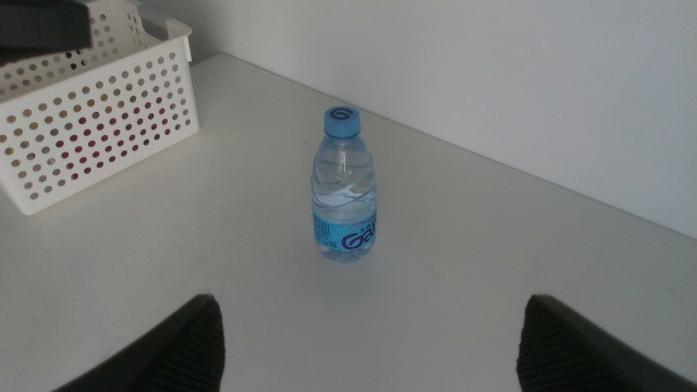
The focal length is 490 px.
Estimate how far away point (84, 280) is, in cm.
50.0
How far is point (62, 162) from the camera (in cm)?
54.7
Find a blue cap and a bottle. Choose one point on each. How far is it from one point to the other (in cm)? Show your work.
Blue cap: at (342, 115), depth ≈ 42.8 cm
Bottle: at (344, 188), depth ≈ 44.0 cm
Offset across the image ≈ 6.3 cm
Depth offset = 44.0 - 42.8 = 1.2 cm
Distance = √(offset across the image² + depth offset²) = √(6.3² + 1.2²) = 6.4 cm
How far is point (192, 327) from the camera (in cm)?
9.8
